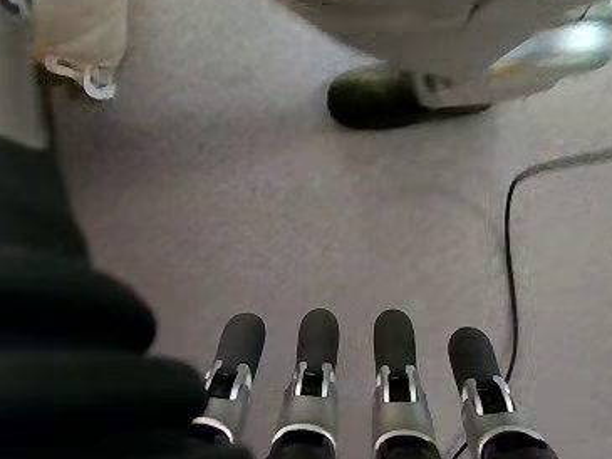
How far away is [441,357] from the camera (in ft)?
2.391

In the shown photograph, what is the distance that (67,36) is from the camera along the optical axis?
0.584m

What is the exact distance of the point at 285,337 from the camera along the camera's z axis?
0.746m

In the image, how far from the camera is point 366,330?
28.76 inches

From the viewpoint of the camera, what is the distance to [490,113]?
0.641 m

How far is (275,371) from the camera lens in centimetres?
76.0

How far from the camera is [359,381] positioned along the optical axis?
75.3 centimetres

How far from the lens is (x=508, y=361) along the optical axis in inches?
28.33
